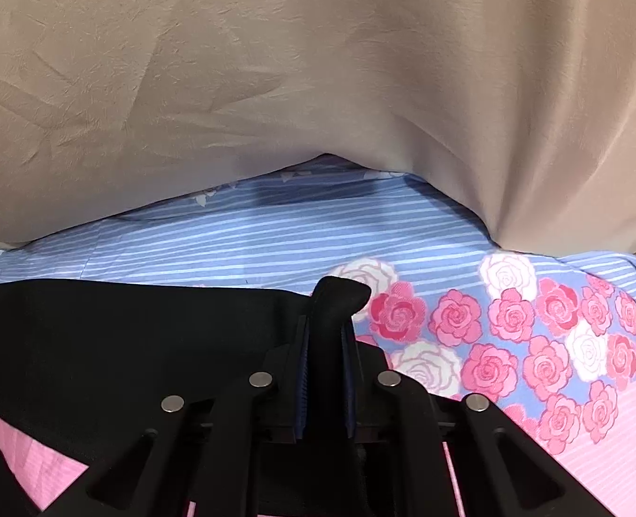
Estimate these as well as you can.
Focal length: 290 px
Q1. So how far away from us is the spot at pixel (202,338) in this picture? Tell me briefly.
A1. 14.1 centimetres from the camera.

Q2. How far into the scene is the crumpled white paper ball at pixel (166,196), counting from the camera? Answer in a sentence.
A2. The camera can't see the crumpled white paper ball from here.

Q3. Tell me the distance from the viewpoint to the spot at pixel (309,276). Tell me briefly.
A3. 16.1 centimetres from the camera.

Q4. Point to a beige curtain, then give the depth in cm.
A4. (326,84), 8.8 centimetres

